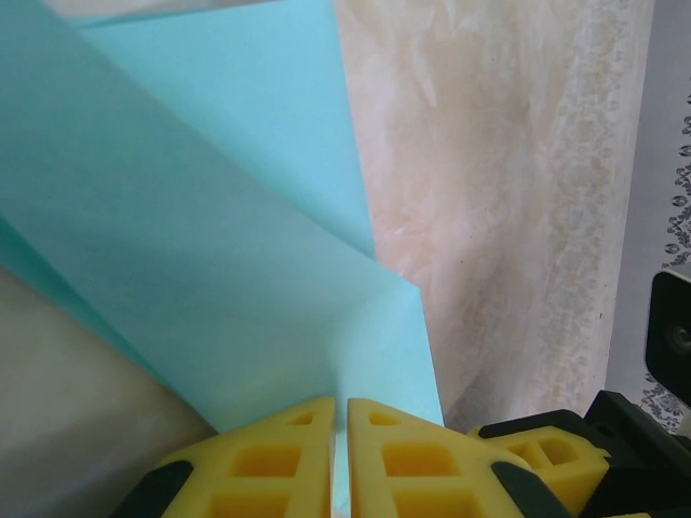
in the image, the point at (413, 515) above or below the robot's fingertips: Below.
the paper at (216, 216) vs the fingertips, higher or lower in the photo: Higher.
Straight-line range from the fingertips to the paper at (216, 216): 5.3 cm.
